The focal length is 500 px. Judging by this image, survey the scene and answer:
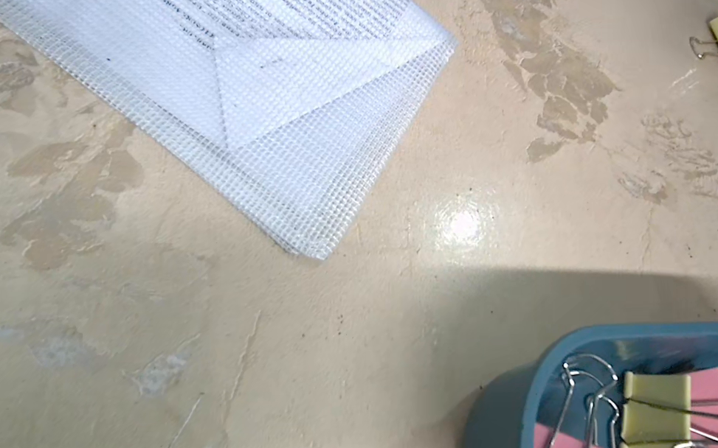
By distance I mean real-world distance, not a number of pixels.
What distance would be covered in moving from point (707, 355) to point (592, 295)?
0.208ft

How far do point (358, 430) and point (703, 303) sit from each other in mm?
251

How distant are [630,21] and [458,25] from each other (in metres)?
0.177

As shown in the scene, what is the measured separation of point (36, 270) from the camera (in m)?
0.197

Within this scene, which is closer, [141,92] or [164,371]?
[164,371]

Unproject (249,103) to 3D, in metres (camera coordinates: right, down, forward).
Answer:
(-0.052, -0.054, 0.244)

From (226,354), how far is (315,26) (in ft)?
0.537

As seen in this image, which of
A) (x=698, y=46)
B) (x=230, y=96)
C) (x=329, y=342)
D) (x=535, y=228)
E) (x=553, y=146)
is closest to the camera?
(x=329, y=342)

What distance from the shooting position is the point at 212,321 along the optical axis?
8.26 inches

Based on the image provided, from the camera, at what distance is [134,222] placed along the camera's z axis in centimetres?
21.4

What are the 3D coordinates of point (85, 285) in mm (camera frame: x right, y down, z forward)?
(-105, 23, 200)

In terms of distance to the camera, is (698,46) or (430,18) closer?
(430,18)

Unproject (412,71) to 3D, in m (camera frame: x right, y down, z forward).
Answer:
(0.031, -0.080, 0.278)

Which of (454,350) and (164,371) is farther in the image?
(454,350)

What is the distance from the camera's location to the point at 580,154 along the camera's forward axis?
12.56 inches

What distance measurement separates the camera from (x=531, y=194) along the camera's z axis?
29.2 cm

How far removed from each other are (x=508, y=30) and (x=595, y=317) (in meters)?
0.188

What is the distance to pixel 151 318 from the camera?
8.01 inches

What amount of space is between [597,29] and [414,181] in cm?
22.1

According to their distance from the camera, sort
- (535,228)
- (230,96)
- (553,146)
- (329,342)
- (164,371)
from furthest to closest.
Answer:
(553,146)
(535,228)
(230,96)
(329,342)
(164,371)

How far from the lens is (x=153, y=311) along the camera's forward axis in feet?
0.671

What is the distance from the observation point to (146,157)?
225 mm

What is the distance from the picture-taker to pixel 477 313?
251mm
